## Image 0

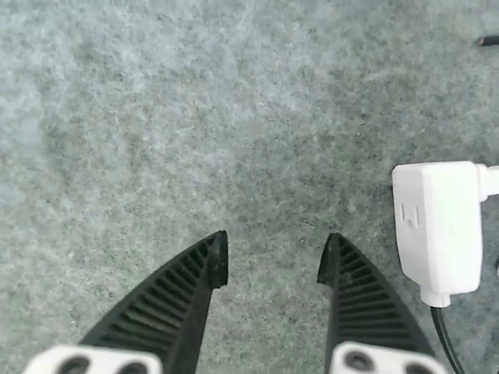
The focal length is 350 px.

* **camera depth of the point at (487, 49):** 157 millimeters
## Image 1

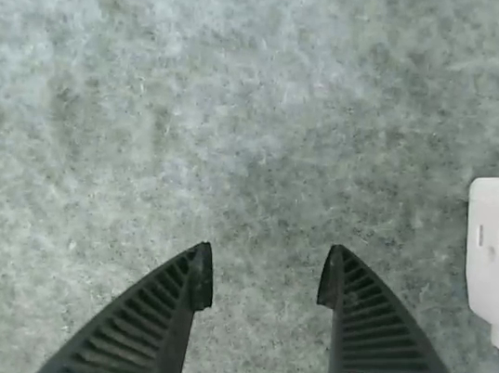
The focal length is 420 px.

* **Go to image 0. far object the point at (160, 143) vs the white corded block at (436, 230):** the point at (160, 143)
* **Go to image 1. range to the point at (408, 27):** 151 millimeters
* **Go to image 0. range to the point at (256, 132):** 155 millimeters
